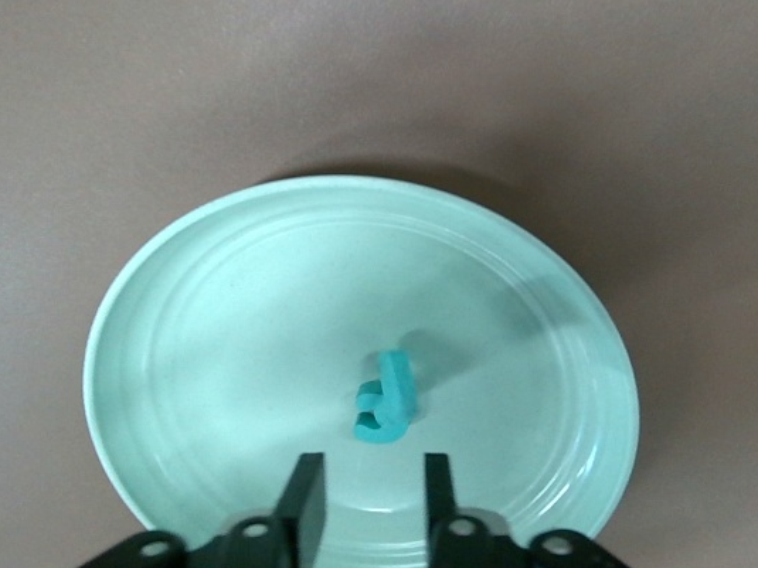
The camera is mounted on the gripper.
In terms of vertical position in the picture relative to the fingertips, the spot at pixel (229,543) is further down.
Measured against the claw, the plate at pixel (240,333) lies left.
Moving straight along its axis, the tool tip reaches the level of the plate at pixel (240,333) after 4.1 centimeters.
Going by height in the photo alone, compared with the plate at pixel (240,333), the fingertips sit lower.
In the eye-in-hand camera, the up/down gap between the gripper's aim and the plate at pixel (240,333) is 3.8 centimeters up.
